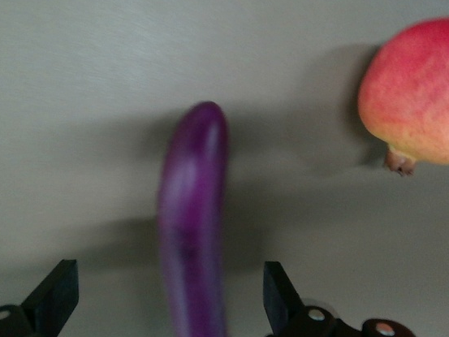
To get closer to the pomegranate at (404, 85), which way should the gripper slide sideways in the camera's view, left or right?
Right
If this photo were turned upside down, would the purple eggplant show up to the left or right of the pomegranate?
Right
